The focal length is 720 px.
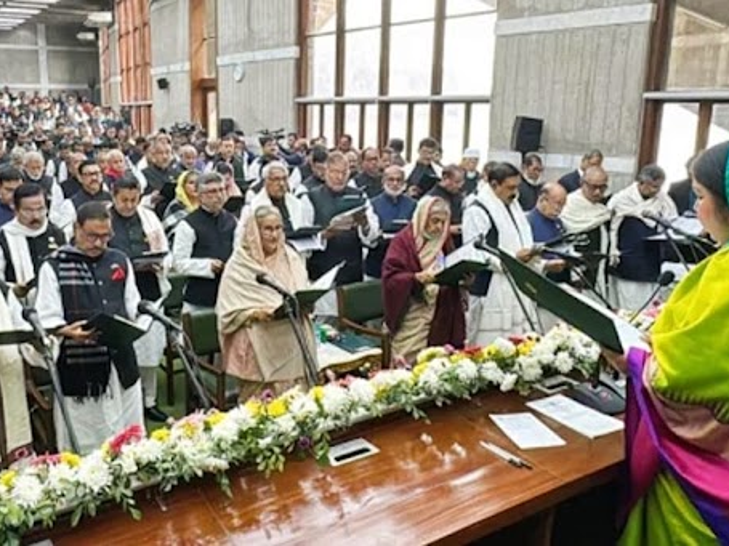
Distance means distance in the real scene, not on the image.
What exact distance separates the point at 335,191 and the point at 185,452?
4384 mm

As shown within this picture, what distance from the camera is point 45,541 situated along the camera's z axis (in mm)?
1735

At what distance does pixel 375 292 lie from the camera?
16.3 ft

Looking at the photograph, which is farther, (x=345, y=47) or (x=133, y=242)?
(x=345, y=47)

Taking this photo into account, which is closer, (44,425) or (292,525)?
(292,525)

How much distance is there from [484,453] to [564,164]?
22.3 feet

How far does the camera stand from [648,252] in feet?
18.9

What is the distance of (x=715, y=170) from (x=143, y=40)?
71.9 ft

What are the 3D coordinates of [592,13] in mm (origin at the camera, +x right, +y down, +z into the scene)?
(2456, -2816, 8012)

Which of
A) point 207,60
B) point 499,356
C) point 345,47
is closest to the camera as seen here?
point 499,356

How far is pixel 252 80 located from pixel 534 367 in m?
12.8

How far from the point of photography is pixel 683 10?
7.52 meters

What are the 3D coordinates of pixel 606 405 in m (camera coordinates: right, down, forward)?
(0.86, 0.48, 2.66)

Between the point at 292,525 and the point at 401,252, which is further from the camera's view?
the point at 401,252

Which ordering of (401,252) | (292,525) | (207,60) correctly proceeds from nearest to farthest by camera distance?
1. (292,525)
2. (401,252)
3. (207,60)

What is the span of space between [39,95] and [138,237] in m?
27.0

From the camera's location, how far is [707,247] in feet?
16.1

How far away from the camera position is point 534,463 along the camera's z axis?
2226mm

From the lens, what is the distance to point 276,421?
2168 mm

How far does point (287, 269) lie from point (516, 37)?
6.26 meters

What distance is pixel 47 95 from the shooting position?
28.5 m

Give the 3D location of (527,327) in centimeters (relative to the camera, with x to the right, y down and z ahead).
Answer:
(110, 37, 496)

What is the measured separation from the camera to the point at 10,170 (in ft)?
15.5
